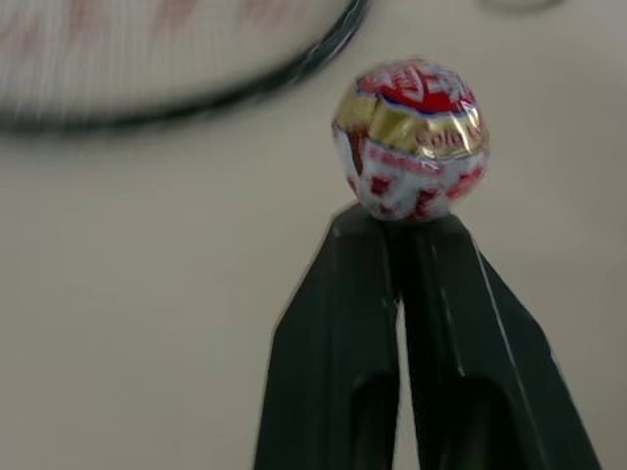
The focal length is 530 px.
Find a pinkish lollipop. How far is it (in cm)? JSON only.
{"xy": [408, 140], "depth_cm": 7.6}
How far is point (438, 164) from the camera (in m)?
0.076
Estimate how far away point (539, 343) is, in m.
0.064
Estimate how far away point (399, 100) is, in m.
0.078
